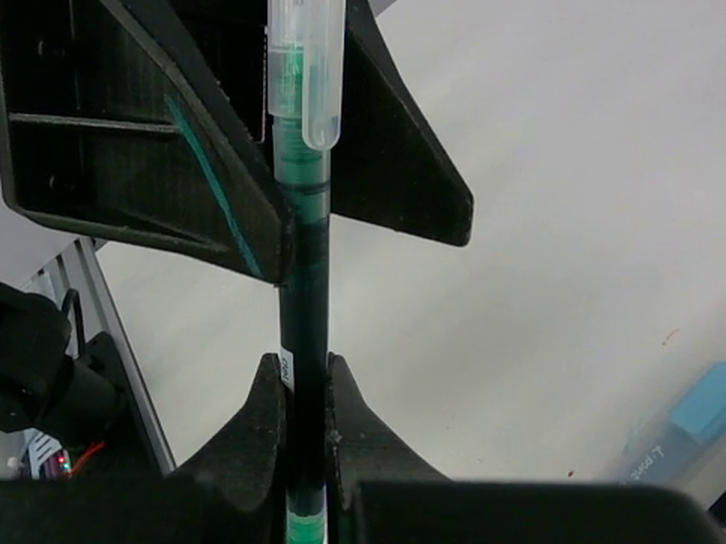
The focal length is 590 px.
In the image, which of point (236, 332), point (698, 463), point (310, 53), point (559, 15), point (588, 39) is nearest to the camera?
point (310, 53)

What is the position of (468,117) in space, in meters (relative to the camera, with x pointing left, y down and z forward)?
(-0.093, -0.137, 0.537)

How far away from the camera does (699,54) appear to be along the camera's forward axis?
46.6 cm

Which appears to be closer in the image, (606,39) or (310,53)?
(310,53)

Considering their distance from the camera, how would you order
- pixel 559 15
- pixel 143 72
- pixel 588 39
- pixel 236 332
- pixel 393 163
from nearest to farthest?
pixel 143 72 < pixel 393 163 < pixel 236 332 < pixel 588 39 < pixel 559 15

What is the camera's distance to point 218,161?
0.10 metres

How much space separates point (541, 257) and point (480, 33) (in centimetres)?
30.3

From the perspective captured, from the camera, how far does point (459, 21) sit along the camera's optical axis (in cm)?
63.9

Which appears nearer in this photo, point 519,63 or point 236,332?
point 236,332

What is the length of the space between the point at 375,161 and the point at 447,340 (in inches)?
10.66

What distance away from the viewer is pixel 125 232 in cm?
11.9

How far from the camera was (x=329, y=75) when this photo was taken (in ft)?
0.30

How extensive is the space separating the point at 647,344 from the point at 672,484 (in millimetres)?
83

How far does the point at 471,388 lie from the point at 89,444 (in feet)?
1.03

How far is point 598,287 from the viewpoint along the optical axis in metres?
0.38

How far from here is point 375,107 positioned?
0.15 metres

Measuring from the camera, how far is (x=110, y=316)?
585mm

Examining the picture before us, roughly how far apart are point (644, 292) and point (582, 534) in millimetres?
369

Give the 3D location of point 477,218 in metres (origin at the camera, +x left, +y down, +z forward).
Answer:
(-0.087, -0.041, 0.460)

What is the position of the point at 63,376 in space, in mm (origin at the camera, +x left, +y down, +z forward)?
(233, 81, 437)

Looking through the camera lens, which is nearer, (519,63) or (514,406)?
(514,406)

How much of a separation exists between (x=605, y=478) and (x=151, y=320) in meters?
0.42

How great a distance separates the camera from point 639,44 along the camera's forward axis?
50.1 centimetres
